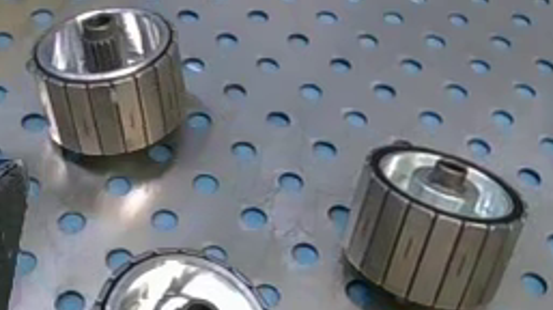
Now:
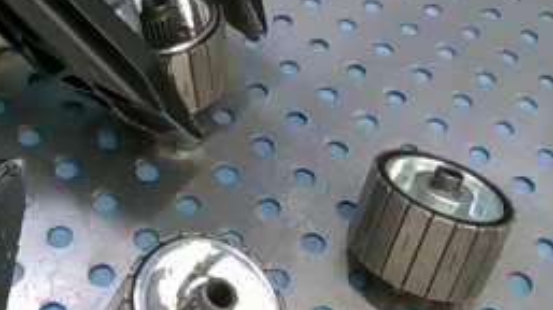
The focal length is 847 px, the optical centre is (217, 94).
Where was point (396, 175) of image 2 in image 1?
[393, 173]
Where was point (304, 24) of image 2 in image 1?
[281, 19]
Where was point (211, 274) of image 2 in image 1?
[192, 295]
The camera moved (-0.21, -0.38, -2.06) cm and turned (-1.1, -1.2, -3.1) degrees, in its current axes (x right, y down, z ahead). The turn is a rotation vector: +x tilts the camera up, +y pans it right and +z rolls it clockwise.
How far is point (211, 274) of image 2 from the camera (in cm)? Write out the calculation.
Match in image 1: (192, 295)
Lens distortion: small
With the camera's turn undone = (192, 295) rotated by (1.1, 1.2, 3.1) degrees = (199, 277)
Disparity in x = 199 − 211 = -12 px
Pixels from centre = 199 − 217 = -18 px
Depth = (focal length × move right − pixels from centre × move ahead) / disparity = (847 × (-0.21) − (-18) × (-2.06)) / (-12) = (-177.87 − 37.08) / (-12) = -214.95 / (-12) = 17.9 cm
